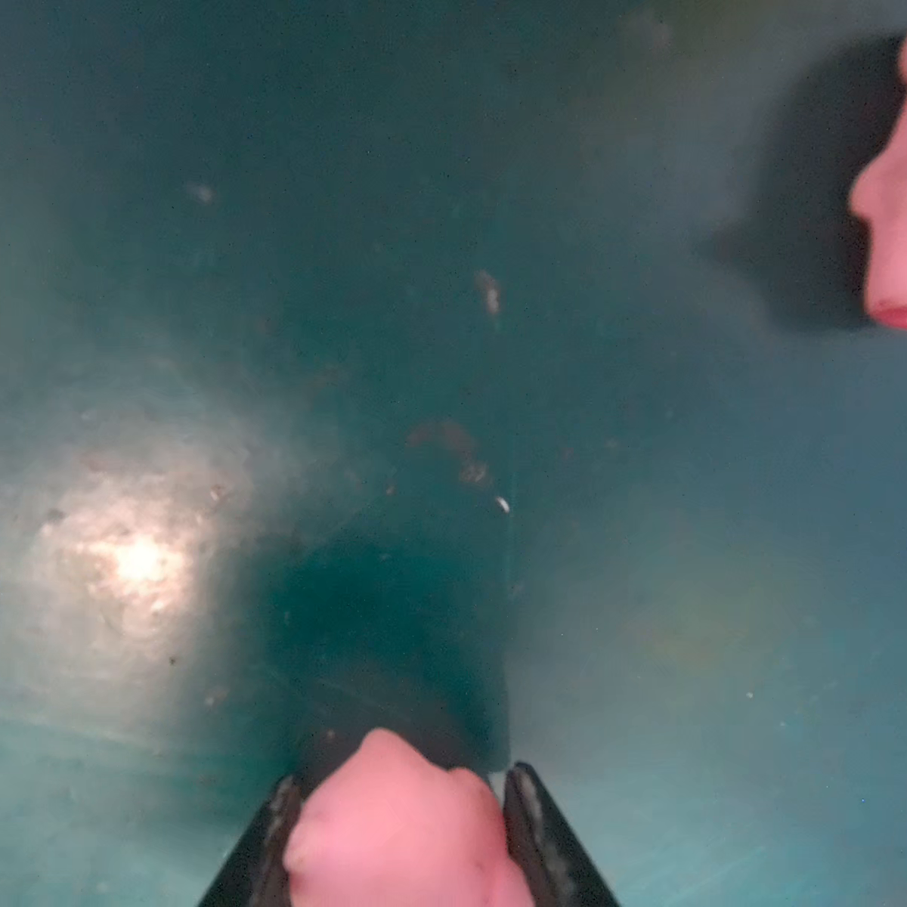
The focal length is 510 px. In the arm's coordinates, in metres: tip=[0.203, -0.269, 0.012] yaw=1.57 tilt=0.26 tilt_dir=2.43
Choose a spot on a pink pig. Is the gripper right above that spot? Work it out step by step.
Pink pig: pixel (395, 831)
Where the gripper would land: (401, 779)
Error right in the picture ≈ -0.003 m
Error up in the picture ≈ 0.003 m
Picture right, in the arm's axes = (cos(yaw), sin(yaw)) = (cos(1.57), sin(1.57)) = (0.001, 1.000)
Picture up, in the arm's axes = (-sin(yaw), cos(yaw)) = (-1.000, 0.001)
Move = error right × picture right + error up × picture up = -0.003 × (0.001, 1.000) + 0.003 × (-1.000, 0.001) = (-0.003, -0.003) m
Target = tip + move = (0.203, -0.269) + (-0.003, -0.003) = (0.200, -0.272) m
Length of the move = √((-0.003)² + (-0.003)²) = 0.004 m
Lined up (within 0.02 m)? 0.004 < 0.02, so yes
